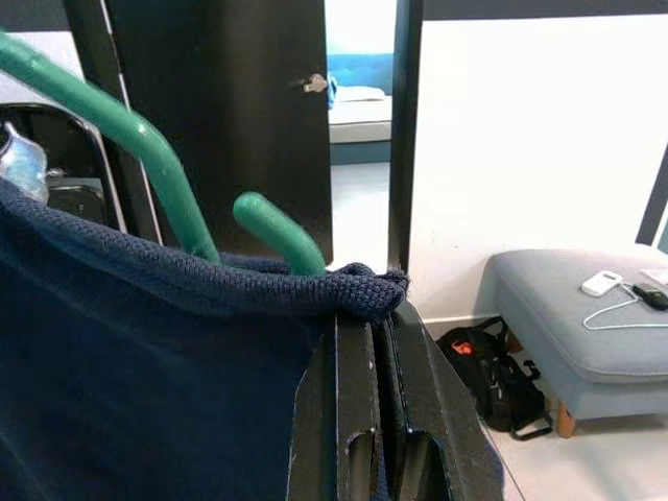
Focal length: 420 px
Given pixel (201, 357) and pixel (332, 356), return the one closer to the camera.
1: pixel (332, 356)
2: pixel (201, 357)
1

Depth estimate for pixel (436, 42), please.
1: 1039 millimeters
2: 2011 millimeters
1

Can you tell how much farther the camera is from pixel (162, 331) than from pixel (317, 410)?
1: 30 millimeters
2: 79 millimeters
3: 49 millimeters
3

